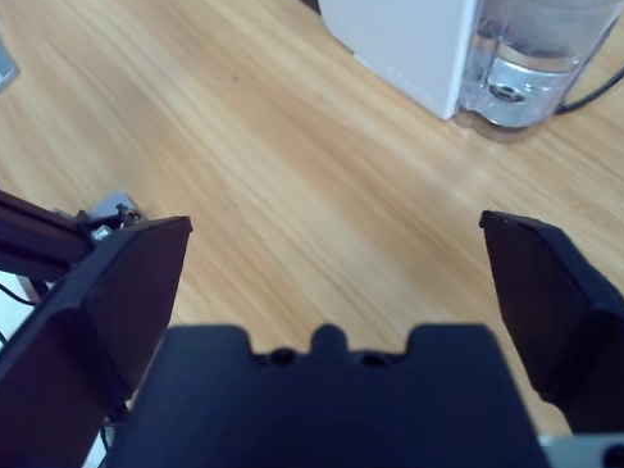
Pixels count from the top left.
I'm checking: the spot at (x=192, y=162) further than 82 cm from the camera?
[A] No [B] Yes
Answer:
A
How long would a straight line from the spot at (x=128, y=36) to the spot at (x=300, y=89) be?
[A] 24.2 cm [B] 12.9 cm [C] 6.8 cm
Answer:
A
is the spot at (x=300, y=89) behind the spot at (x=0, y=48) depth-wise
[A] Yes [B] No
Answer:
B
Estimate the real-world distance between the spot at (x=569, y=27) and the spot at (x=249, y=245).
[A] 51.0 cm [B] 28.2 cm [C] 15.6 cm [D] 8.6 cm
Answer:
B
